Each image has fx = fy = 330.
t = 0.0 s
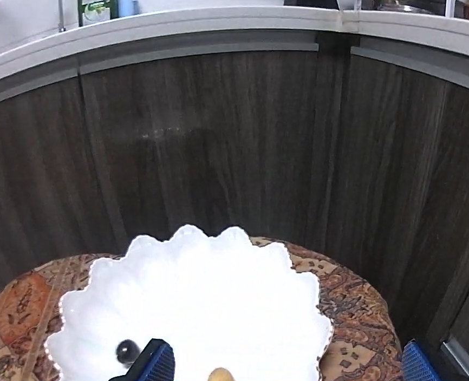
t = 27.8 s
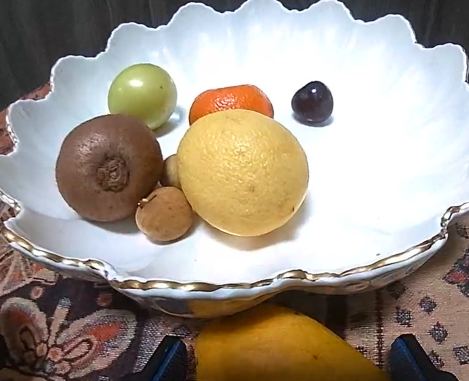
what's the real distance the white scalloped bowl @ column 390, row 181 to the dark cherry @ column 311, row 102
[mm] 74 mm
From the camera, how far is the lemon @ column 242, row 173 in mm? 125 mm
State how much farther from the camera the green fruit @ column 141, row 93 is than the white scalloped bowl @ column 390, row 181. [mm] 38 mm
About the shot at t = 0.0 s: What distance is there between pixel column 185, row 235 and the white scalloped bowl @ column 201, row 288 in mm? 71 mm
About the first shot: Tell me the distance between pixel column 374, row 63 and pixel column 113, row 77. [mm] 399 mm
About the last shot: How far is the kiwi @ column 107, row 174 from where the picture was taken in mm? 139 mm
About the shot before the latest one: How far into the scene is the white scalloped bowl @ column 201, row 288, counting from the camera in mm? 395 mm
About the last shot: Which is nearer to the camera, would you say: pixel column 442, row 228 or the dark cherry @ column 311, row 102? pixel column 442, row 228
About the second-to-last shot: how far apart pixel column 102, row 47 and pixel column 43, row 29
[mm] 625 mm
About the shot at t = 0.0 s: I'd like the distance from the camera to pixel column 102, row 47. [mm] 445 mm
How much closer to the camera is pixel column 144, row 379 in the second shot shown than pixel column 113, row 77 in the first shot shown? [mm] 406 mm
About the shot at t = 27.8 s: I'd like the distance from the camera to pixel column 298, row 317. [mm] 103 mm
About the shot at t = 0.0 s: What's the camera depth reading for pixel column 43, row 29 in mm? 824 mm
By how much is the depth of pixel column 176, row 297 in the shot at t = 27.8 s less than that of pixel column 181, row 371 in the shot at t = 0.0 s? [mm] 233 mm
